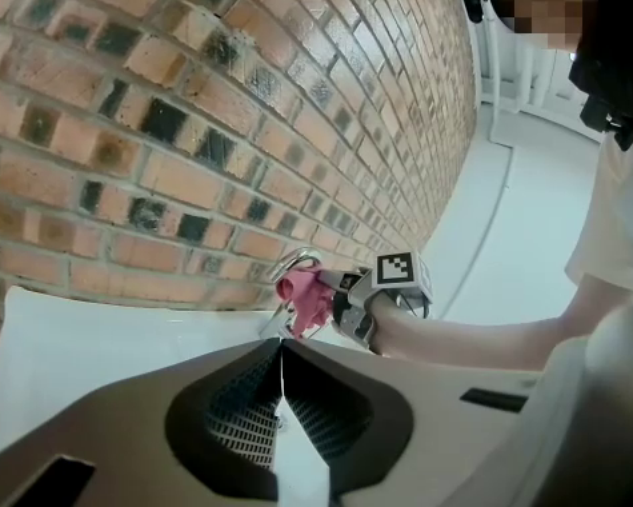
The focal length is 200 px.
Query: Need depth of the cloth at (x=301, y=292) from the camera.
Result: Around 15.4 inches.
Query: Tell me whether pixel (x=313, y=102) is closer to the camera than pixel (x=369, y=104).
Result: Yes
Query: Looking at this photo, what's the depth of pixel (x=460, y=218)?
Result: Close to 55.6 inches.
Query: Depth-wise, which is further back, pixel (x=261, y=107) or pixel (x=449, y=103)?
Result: It's pixel (x=449, y=103).
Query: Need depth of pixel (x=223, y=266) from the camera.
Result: Estimated at 13.5 inches.
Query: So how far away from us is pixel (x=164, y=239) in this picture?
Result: 9.5 inches, roughly.
